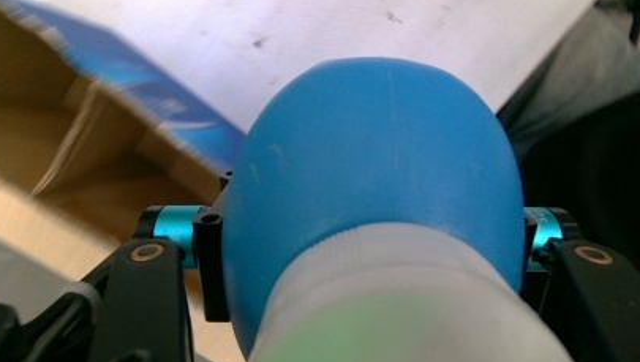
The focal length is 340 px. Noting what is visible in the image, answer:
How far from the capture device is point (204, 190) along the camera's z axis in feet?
1.314

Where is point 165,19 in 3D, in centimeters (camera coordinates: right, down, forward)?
(-16.0, -16.7, 35.2)

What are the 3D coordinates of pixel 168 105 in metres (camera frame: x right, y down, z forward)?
(-0.119, -0.059, 0.267)

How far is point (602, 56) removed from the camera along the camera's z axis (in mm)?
451

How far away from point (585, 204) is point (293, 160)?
0.465 metres

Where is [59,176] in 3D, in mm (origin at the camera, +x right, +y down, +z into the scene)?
(-182, -3, 236)

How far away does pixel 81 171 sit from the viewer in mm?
270

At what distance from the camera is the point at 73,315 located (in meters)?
0.073

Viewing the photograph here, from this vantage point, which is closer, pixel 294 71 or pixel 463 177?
pixel 463 177

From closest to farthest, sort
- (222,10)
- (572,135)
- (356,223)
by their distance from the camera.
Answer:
(356,223)
(222,10)
(572,135)

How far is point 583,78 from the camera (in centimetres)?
46.1

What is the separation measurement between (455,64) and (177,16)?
0.986ft

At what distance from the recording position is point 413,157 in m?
0.080

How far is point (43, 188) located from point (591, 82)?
613 millimetres

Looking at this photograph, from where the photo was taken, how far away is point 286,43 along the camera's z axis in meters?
0.364

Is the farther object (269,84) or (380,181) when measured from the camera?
(269,84)

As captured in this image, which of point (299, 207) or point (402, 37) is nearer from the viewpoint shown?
point (299, 207)

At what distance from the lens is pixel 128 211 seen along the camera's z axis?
28.8 centimetres

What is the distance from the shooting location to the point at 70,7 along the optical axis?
34.4 centimetres

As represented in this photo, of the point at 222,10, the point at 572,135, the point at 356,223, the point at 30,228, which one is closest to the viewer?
the point at 356,223

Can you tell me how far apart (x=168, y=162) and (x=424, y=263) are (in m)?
0.379

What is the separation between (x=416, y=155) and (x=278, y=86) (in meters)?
0.318

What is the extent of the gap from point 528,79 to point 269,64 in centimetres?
36.6
